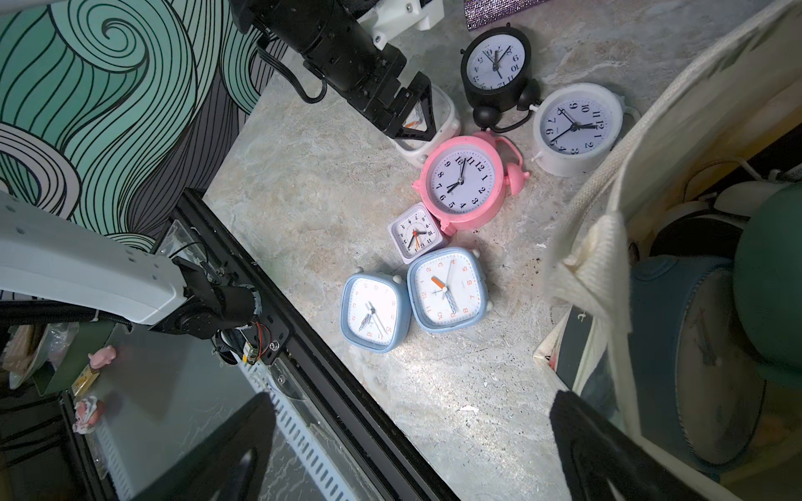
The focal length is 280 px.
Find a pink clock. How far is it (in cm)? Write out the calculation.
Location: (463, 181)
Edges: (446, 141), (496, 213)
Apparent span = √((496 − 446)² + (213 − 141)²) = 88 px
Actual span ≈ 10.9 cm
Distance = focal length × actual span ÷ apparent span = 280 × 10.9 ÷ 88 = 34.7 cm
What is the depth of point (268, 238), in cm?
50.3
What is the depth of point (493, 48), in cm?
36.4
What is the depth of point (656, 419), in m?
0.162
